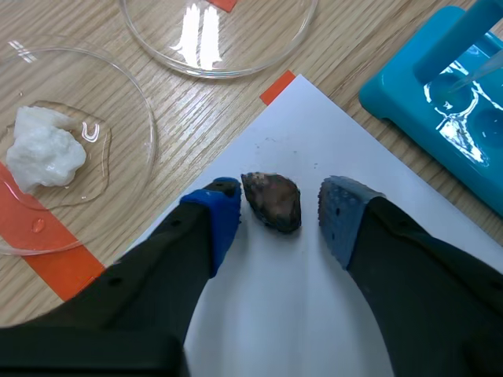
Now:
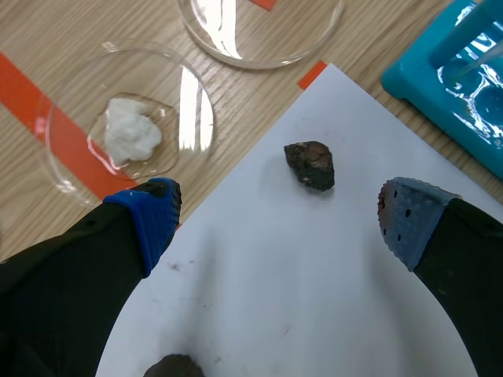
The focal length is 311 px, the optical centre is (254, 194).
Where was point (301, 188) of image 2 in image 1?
[260, 228]
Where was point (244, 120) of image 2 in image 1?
[193, 139]
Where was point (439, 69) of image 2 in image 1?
[426, 85]
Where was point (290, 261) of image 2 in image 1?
[245, 319]
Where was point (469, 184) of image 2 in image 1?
[464, 222]
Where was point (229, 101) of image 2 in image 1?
[175, 116]
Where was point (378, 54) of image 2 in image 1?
[355, 66]
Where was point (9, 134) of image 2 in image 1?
out of view
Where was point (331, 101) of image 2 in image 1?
[300, 119]
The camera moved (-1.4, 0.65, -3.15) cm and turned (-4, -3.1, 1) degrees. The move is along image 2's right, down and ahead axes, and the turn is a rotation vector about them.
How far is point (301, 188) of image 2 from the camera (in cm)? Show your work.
Same point in image 1: (260, 228)
Lens distortion: small
Corrected for the turn = (260, 228) rotated by (4, 3.1, -1) degrees = (277, 206)
Disparity in x = 277 - 301 = -24 px
Pixels from centre = 277 - 254 = 23 px
Depth = (focal length * move right - pixels from centre * move ahead) / disparity = (311 * (-1.4) - 23 * (-3.15)) / (-24) = (-435.4 - (-72.45)) / (-24) = -362.95 / (-24) = 15.1 cm
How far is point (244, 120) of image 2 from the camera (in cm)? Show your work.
Same point in image 1: (193, 139)
Lens distortion: small
Corrected for the turn = (193, 139) rotated by (4, 3.1, -1) degrees = (208, 118)
Disparity in x = 208 - 244 = -36 px
Pixels from centre = 208 - 254 = -46 px
Depth = (focal length * move right - pixels from centre * move ahead) / disparity = (311 * (-1.4) - (-46) * (-3.15)) / (-36) = (-435.4 - 144.9) / (-36) = -580.3 / (-36) = 16.1 cm
